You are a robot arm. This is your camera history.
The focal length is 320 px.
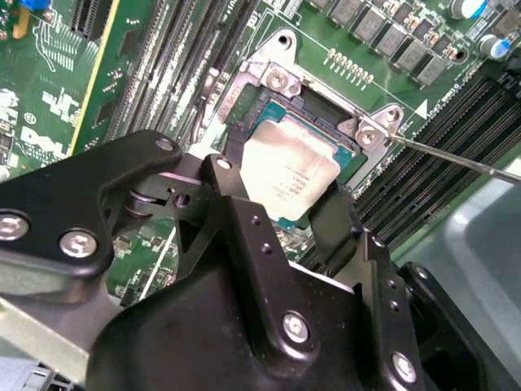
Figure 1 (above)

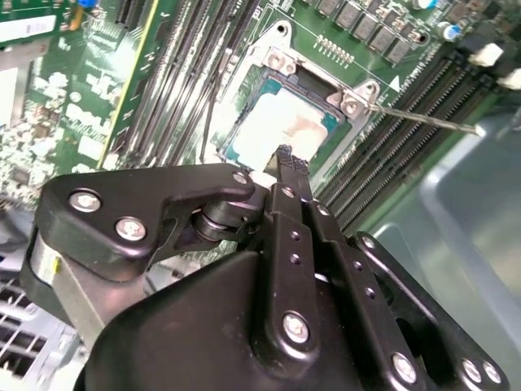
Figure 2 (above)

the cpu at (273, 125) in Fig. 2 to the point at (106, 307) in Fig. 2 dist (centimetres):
13.4
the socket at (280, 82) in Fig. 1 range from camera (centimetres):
13.1
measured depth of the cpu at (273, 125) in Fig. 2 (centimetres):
17.8
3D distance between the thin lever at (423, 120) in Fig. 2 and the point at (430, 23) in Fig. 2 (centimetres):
5.8
